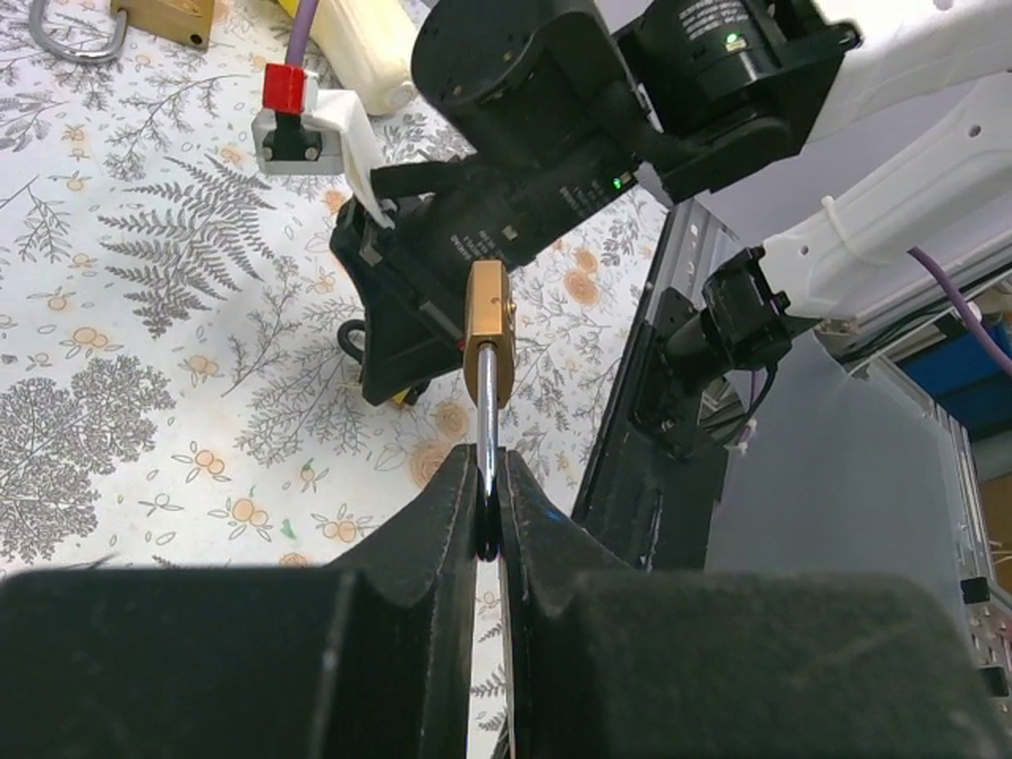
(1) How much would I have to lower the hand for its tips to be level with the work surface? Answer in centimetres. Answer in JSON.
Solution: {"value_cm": 23.9}
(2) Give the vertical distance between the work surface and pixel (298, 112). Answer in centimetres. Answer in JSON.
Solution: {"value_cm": 17.4}
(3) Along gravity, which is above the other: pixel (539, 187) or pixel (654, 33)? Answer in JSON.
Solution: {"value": "pixel (654, 33)"}
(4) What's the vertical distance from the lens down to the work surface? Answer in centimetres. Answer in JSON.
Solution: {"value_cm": 35.9}
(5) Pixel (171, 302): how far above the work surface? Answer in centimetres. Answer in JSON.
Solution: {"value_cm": 0.0}
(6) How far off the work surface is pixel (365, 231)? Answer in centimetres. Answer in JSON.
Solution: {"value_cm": 13.8}
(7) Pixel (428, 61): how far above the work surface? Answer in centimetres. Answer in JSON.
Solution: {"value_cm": 22.8}
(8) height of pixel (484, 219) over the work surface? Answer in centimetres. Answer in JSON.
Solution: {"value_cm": 17.3}
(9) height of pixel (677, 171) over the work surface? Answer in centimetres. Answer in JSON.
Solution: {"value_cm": 24.4}
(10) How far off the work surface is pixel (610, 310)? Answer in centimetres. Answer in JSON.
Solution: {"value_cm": 0.0}
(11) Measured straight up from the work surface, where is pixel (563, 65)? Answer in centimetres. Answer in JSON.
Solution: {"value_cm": 25.5}
